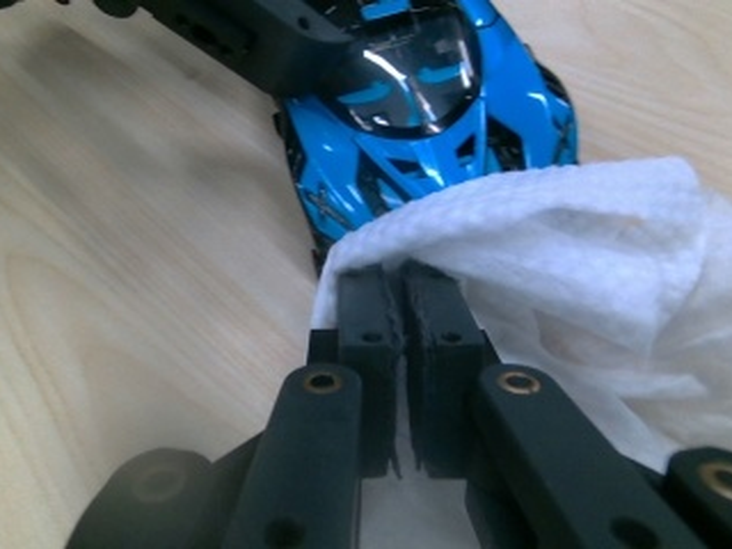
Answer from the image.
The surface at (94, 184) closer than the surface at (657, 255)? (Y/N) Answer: N
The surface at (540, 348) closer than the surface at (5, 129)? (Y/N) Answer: Y
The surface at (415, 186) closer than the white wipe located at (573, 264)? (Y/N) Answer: N
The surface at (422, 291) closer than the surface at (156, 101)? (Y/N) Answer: Y
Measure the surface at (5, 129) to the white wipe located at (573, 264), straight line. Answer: 19.0cm
